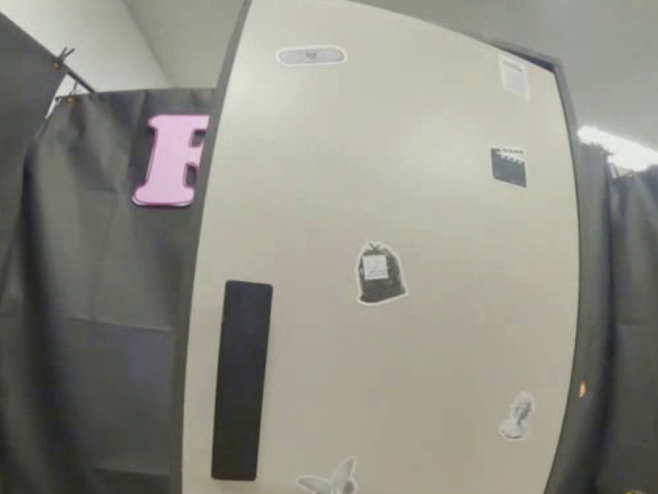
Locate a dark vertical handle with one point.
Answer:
[241,381]

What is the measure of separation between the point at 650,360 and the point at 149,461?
1.35 m

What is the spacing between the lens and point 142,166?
1.10 meters

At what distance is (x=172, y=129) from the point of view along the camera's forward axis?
3.747 feet

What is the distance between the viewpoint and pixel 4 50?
2.644ft

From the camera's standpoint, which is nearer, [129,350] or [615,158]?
[129,350]

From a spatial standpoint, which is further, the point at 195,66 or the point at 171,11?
the point at 195,66

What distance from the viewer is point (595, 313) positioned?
100.6cm

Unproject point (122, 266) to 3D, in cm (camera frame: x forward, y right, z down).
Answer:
(98.5, -52.7, 4.5)

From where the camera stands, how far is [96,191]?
104.1 centimetres

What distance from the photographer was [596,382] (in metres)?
0.95

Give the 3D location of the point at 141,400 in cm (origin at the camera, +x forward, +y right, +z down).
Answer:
(87.0, -44.9, 40.9)

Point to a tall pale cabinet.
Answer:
[374,346]

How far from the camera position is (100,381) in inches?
33.93

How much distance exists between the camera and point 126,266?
3.239ft

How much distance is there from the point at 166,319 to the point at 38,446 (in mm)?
532

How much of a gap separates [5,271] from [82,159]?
0.43 meters

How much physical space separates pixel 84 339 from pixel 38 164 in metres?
0.61

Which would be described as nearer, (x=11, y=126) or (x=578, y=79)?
(x=11, y=126)
